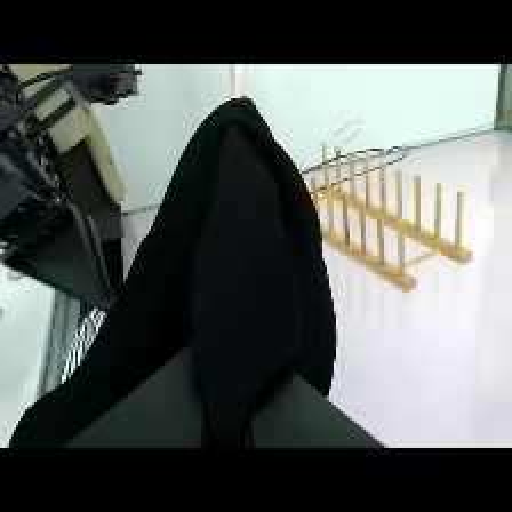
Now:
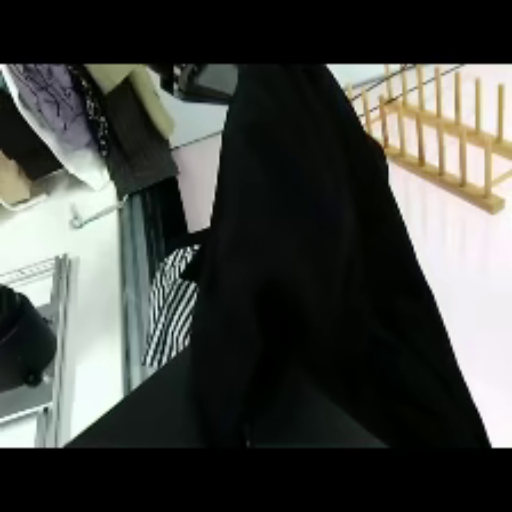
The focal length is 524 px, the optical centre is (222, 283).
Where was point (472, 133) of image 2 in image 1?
[392, 219]
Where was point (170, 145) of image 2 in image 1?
[120, 210]
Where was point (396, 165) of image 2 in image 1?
[328, 245]
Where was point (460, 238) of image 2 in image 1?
[374, 310]
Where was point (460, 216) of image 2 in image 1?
[377, 290]
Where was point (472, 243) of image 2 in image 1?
[384, 315]
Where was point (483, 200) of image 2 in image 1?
[397, 277]
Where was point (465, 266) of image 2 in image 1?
[376, 335]
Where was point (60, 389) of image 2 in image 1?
out of view
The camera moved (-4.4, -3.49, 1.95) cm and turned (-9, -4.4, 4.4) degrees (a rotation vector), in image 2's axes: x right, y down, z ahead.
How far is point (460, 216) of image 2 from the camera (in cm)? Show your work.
In image 1: (377, 290)
Lens distortion: small
Without the rotation = (377, 290) rotated by (9, 4.4, -4.4) degrees = (421, 192)
Shift in x = 421 - 460 = -39 px
Pixels from centre = 421 - 222 = 199 px
Depth = (focal length · move right - pixels from centre · move ahead) / shift = (524 · (-4.4) - 199 · 1.95) / (-39) = (-2305.6 - 388.05) / (-39) = -2693.65 / (-39) = 69.1 cm
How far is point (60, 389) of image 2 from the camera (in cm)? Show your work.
In image 1: out of view, so can't triangulate
Estimated depth ≈ 63.7 cm
